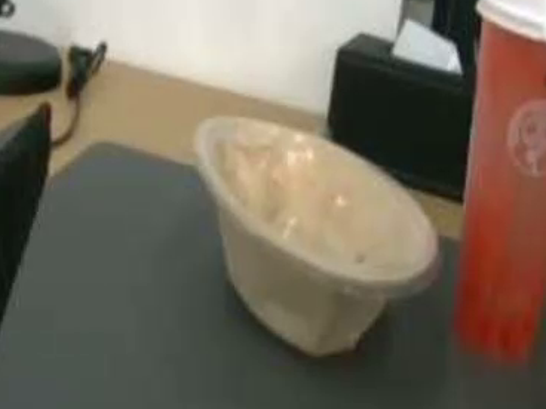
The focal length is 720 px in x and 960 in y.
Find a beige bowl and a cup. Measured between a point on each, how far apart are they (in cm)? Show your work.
Beige bowl: pixel (293, 180), depth ≈ 57.1 cm
Cup: pixel (545, 21), depth ≈ 42.7 cm
Difference across the image ≈ 16.4 cm
Depth difference = 57.1 - 42.7 = 14.4 cm
Distance = sqrt(difference across the image^2 + depth difference^2) = sqrt(16.4^2 + 14.4^2) = 21.8 cm
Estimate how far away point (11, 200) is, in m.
0.115
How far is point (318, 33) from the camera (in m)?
0.935
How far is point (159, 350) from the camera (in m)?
0.437
